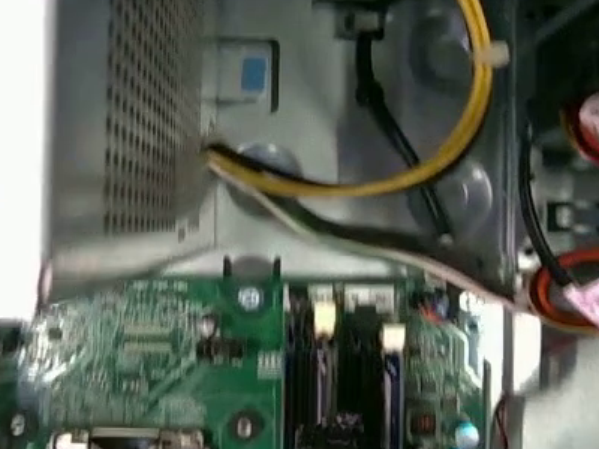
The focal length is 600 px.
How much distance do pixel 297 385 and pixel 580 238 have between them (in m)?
0.110

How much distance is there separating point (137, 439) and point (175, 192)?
0.105 m

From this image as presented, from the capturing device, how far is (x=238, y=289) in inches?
7.85

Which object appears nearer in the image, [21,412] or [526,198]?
[526,198]

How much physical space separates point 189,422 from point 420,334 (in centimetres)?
8.3

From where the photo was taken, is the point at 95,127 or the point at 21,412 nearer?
the point at 95,127

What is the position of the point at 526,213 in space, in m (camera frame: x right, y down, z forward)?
(0.055, -0.003, 0.145)

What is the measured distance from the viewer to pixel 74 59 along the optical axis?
6.3cm

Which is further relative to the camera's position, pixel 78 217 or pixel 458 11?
pixel 458 11

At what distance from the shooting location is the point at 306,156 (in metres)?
0.211

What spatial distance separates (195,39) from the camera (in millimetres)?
155

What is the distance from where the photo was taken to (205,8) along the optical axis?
0.178 meters

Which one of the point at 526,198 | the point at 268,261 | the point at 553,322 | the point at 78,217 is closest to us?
the point at 78,217

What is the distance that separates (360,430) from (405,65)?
12.6 cm

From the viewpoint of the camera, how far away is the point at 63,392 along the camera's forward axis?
19.7 centimetres

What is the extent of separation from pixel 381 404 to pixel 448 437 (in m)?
0.026

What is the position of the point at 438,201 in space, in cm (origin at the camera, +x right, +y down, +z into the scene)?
(4.9, -0.8, 21.0)

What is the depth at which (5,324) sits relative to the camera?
0.196 meters

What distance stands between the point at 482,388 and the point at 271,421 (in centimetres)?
7.5

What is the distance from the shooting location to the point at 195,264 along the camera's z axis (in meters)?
0.205

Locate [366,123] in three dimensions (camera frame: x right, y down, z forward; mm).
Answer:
(24, -36, 211)

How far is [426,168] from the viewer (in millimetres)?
155

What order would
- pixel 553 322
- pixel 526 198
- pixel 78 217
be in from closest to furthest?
pixel 78 217 → pixel 526 198 → pixel 553 322
